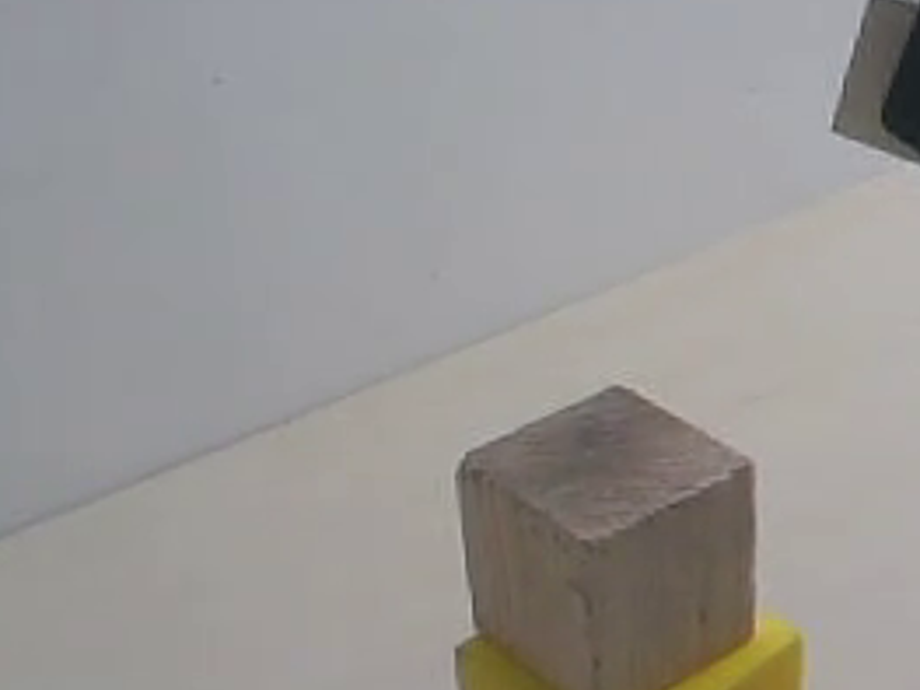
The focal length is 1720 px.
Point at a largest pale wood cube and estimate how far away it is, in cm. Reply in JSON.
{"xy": [606, 516], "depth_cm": 36.9}
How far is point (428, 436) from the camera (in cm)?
78.2
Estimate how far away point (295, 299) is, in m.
0.779
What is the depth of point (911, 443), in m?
0.752
